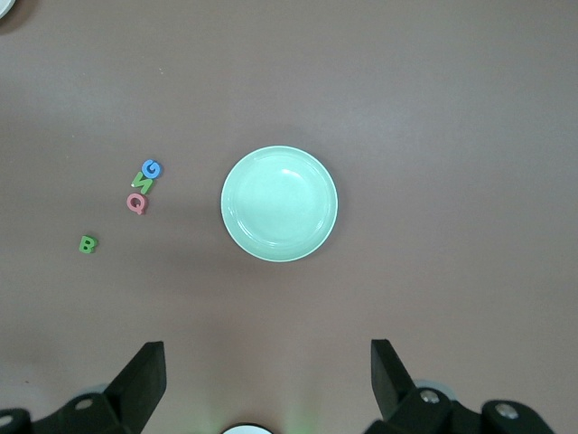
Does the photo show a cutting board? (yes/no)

No.

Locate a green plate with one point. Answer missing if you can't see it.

(278, 204)

